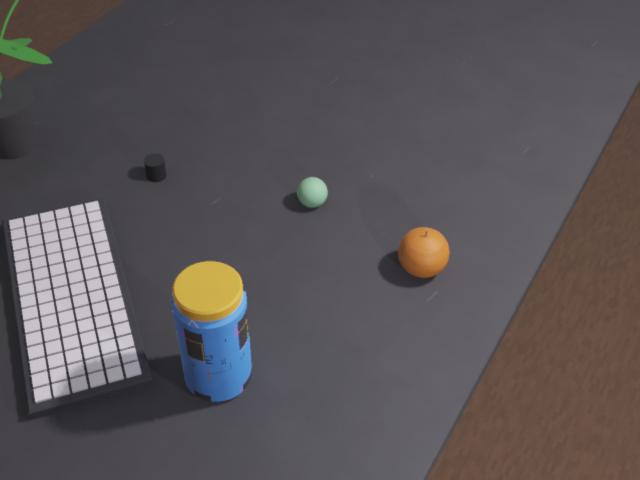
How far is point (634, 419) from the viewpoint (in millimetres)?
1874

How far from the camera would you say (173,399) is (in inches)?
34.96

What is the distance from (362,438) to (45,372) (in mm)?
345

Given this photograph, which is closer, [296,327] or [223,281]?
[223,281]

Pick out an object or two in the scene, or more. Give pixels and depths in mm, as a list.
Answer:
- jar [212, 330]: 792 mm

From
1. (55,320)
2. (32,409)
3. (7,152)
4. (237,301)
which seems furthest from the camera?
(7,152)

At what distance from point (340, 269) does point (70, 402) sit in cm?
35.1

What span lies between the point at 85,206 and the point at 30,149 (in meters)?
0.159

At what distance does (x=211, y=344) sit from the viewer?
2.649 ft

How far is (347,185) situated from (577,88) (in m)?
0.429

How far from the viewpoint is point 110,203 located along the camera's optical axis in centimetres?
109.5

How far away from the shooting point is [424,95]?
1270mm

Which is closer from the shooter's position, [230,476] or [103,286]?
[230,476]

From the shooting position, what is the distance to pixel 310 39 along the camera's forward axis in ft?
4.500

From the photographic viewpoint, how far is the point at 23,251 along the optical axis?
101.0 cm

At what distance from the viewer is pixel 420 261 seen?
976 millimetres

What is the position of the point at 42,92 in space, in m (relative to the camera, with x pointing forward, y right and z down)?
(1.260, -0.421, -0.224)

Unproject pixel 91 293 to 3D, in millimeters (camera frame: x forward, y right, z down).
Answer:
(966, -266, 62)
